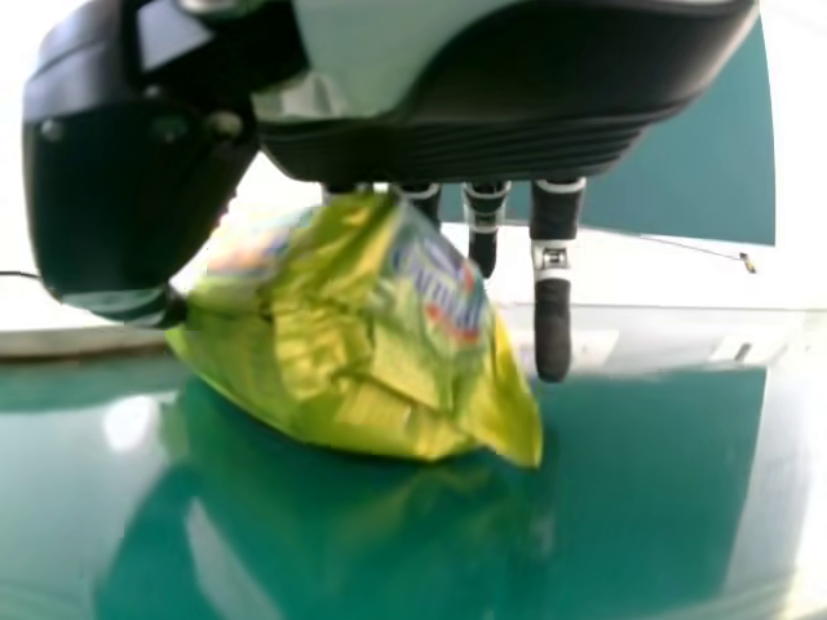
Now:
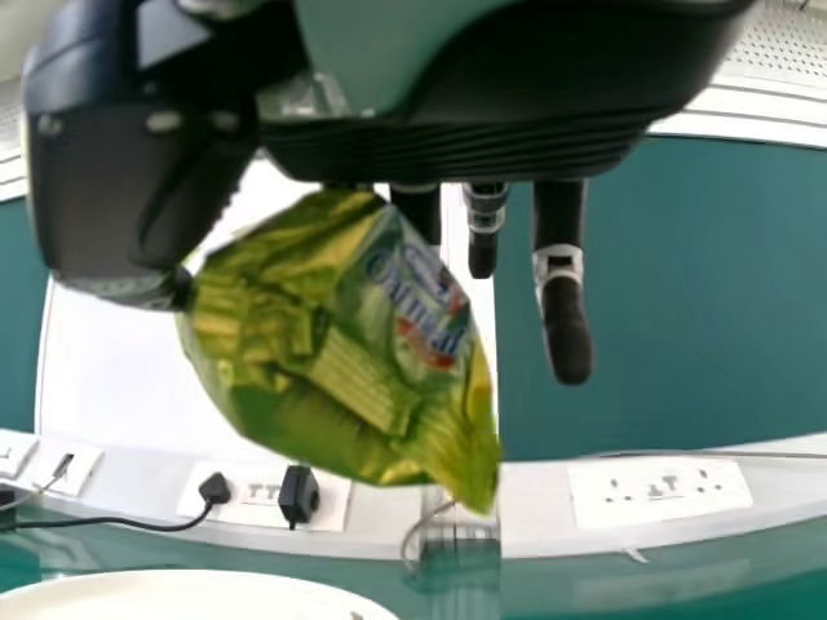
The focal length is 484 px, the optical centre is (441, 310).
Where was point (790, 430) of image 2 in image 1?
[667, 230]
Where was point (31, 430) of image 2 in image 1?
out of view
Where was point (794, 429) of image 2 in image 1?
[671, 229]
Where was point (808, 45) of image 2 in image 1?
out of view
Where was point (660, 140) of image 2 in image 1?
out of view
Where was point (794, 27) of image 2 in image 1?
out of view
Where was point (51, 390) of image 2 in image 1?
out of view
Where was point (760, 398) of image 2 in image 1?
[640, 194]
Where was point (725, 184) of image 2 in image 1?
out of view
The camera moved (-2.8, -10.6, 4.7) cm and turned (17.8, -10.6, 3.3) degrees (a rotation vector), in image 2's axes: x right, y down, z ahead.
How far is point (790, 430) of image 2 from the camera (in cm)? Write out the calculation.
Same point in image 1: (667, 230)
Lens distortion: too large to triangulate
Depth ≈ 55.6 cm
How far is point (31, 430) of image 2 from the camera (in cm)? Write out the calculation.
Same point in image 1: out of view, so can't triangulate
Depth ≈ 63.8 cm
